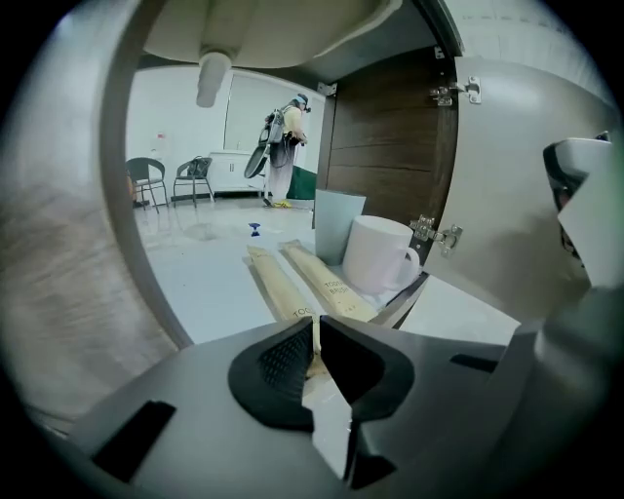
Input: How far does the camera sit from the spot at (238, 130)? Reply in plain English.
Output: 2.17 m or so.
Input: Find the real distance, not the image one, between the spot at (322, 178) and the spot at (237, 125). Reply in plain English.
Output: 2.97 m
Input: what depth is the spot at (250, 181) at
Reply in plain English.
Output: I'd estimate 2.24 m.
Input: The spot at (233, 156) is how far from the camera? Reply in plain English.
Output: It's about 1.90 m away.
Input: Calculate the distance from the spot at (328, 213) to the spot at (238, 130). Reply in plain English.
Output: ~3.26 m
